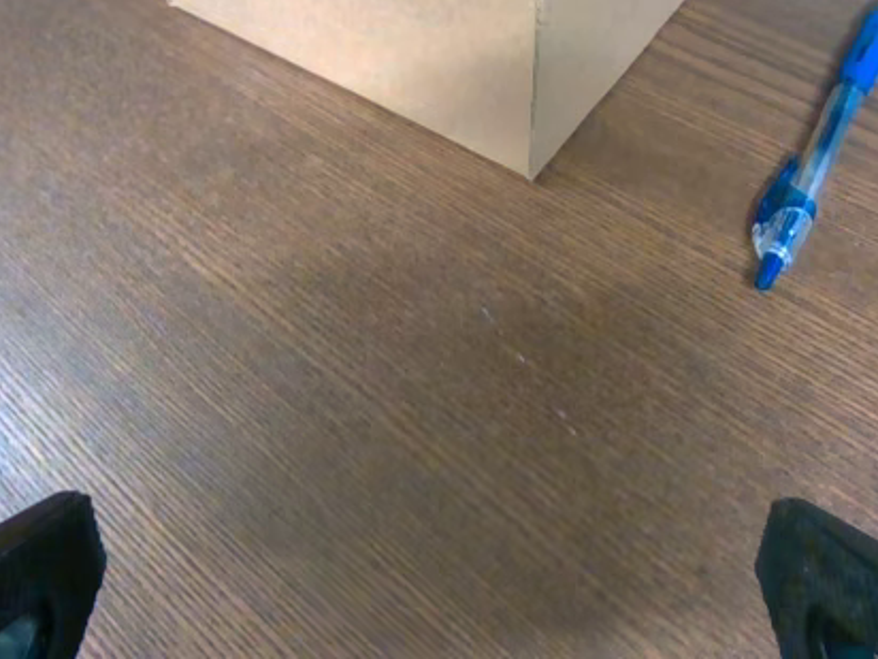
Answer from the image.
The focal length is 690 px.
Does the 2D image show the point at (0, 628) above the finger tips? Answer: no
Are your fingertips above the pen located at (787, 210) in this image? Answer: no
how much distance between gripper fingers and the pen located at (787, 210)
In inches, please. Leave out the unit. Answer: 6.7
